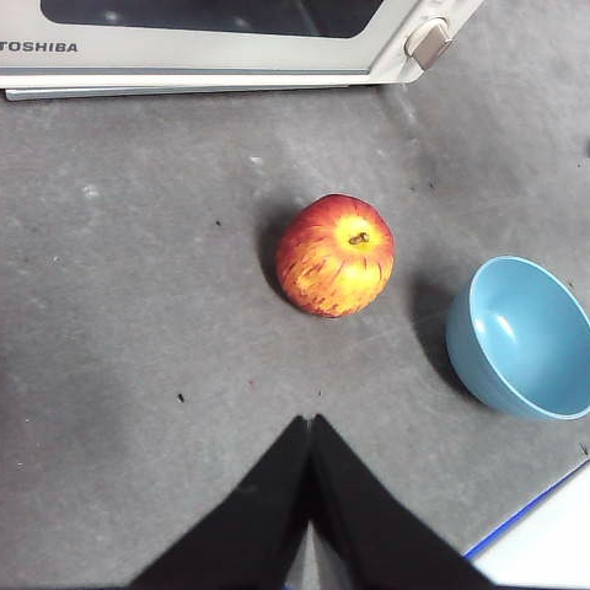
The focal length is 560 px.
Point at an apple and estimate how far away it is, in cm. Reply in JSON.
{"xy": [334, 252], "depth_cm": 33.2}
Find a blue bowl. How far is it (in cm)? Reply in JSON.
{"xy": [520, 337], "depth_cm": 44.3}
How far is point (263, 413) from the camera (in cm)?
33.0
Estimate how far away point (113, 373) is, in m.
0.30
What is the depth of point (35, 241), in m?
0.31
